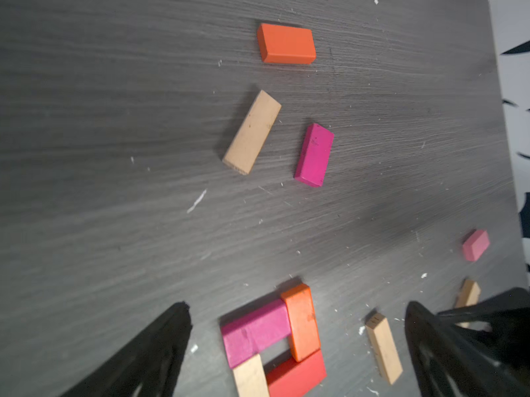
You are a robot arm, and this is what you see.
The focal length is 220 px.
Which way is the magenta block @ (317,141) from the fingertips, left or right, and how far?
1.1 in right

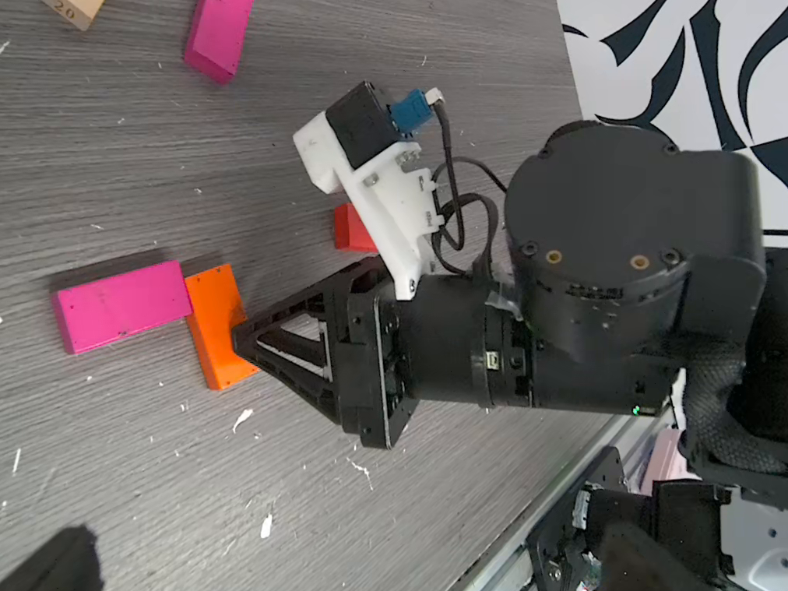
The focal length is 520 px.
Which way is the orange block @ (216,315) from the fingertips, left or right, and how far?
2.6 in left

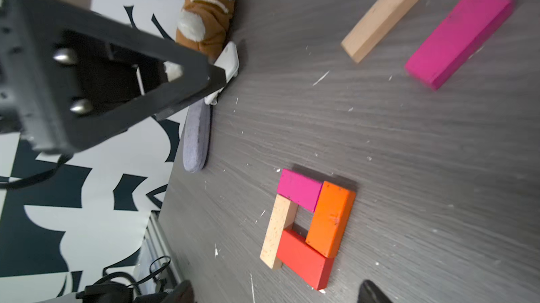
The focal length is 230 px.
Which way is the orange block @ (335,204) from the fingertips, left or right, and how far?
1.9 in right

